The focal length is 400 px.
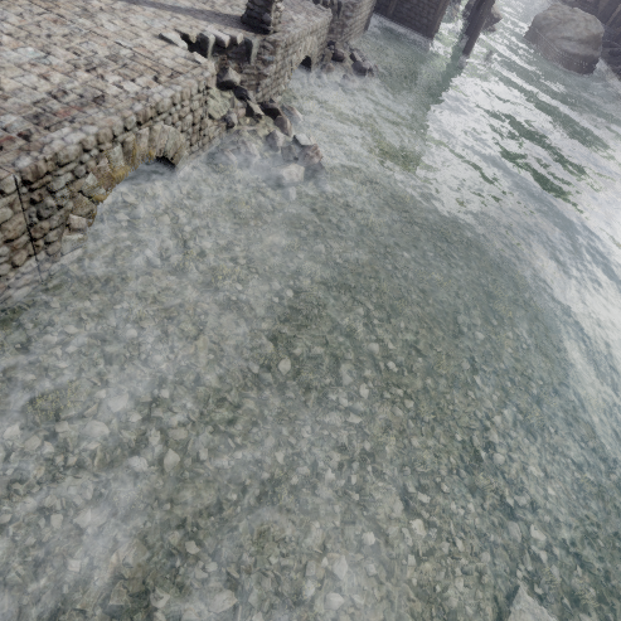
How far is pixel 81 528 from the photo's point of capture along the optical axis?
431cm

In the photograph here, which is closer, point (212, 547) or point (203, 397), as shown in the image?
point (212, 547)

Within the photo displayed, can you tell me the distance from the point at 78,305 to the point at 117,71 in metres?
3.93

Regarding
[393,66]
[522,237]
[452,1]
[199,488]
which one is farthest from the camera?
[452,1]

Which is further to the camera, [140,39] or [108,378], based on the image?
[140,39]

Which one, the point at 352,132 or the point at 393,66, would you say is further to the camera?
the point at 393,66

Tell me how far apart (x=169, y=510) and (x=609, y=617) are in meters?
6.10

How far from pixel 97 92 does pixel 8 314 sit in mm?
3415

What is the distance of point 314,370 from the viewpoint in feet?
21.0

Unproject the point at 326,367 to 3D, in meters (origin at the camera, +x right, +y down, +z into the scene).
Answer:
(0.29, 0.90, 6.52)

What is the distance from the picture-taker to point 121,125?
5.67m

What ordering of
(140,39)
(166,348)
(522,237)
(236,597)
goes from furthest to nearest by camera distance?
(522,237) → (140,39) → (166,348) → (236,597)

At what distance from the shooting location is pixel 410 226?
32.6 ft

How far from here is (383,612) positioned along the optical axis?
15.4 feet

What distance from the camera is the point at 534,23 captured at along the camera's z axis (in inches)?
1387

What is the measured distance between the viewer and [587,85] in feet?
99.1

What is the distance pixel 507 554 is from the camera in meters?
5.58

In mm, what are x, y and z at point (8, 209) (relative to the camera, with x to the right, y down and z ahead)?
(-3275, -1109, 4596)

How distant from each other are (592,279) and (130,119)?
12.5m

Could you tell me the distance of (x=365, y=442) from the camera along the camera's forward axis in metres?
5.90

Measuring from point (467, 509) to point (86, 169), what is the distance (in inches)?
278

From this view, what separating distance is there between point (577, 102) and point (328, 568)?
32.8m

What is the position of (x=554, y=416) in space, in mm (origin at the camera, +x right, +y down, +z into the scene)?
(4725, 2029, 7529)
